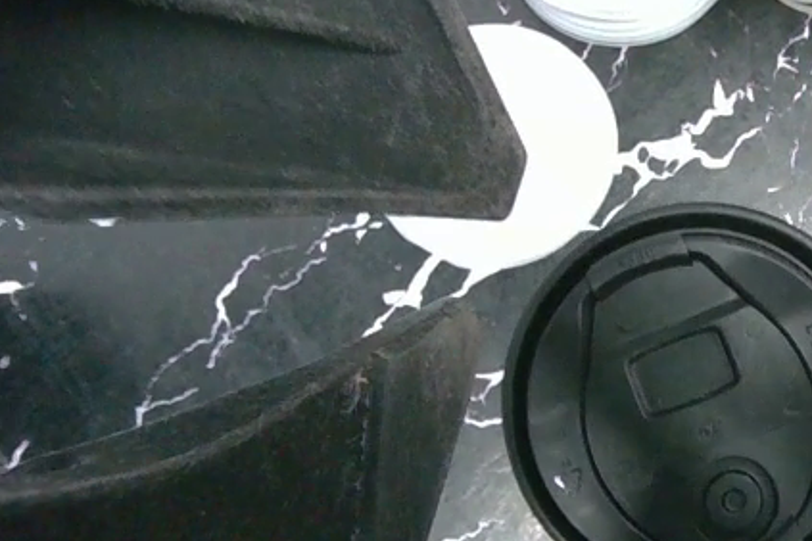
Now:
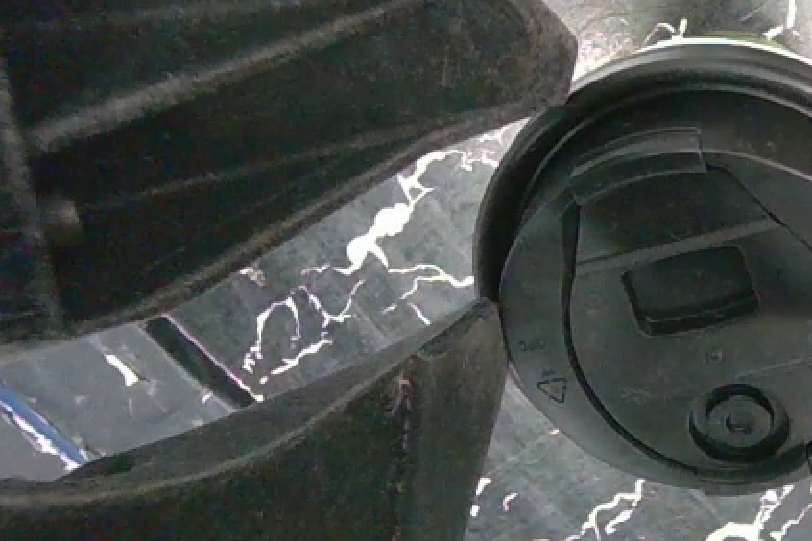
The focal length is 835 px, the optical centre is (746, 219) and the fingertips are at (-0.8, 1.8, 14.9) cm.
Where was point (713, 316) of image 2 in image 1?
[701, 397]
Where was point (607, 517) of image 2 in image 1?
out of view
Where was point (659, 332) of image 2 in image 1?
[658, 414]
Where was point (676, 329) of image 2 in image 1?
[672, 409]
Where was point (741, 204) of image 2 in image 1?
[719, 286]
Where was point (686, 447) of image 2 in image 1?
[687, 533]
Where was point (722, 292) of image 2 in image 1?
[708, 373]
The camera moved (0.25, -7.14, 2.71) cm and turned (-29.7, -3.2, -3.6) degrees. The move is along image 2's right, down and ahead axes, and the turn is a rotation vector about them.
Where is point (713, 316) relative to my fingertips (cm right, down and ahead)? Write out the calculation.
Same point in image 1: (701, 397)
Lens distortion: small
Corrected for the turn = (701, 397) rotated by (29.7, 3.2, 3.6) degrees = (751, -49)
Disparity in y = -49 - 316 = -365 px
Pixels from centre = -49 - 219 = -268 px
Depth = (focal length × move down - pixels from centre × move ahead) / disparity = (835 × (-7.14) - (-268) × 2.71) / (-365) = (-5961.9 - (-726.28)) / (-365) = -5235.62 / (-365) = 14.3 cm
Right of the camera = (x - centre x) × depth / focal length = (713 - 746) × 14.3 / 835 = -0.6 cm
Down from the camera = (y - centre y) × depth / focal length = (316 - 219) × 14.3 / 835 = 1.7 cm
From the fingertips = (right, down, depth) - fingertips = (-0.6, 1.7, 14.3) - (-0.8, 1.8, 14.9) = (0.2, -0.1, -0.6) cm
Between the fingers? yes
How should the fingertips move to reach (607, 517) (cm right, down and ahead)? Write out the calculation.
Same point in image 1: out of view, so can't triangulate
Estimated depth ≈ 31.5 cm
Right of the camera = (x - centre x) × depth / focal length = (607 - 746) × 31.5 / 835 = -5.2 cm
Down from the camera = (y - centre y) × depth / focal length = (517 - 219) × 31.5 / 835 = 11.2 cm
From the fingertips = (right, down, depth) - fingertips = (-5.2, 11.2, 31.5) - (-0.8, 1.8, 14.9) = (-4.4, 9.4, 16.6) cm
Between the fingers? no
